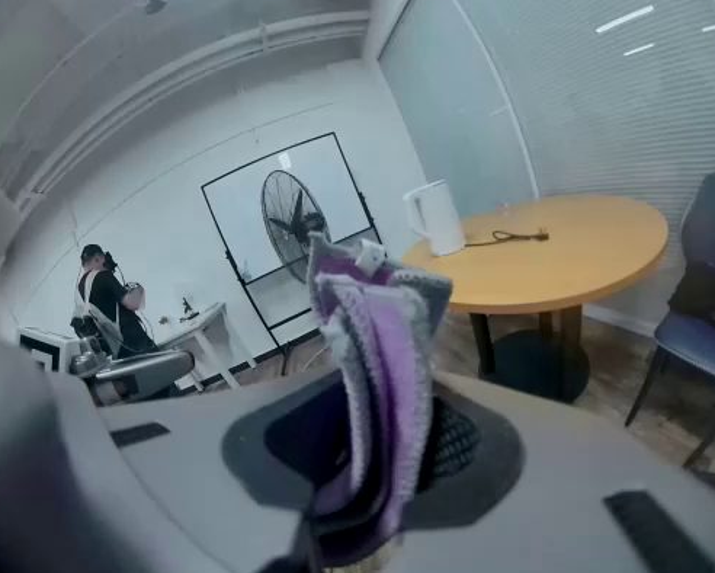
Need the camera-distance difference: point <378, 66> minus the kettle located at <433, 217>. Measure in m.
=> 0.8
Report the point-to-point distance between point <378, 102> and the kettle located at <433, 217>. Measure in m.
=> 2.0
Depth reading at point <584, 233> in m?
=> 0.4
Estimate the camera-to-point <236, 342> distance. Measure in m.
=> 2.2
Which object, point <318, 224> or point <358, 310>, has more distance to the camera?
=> point <318, 224>
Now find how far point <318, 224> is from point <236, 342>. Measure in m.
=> 1.6
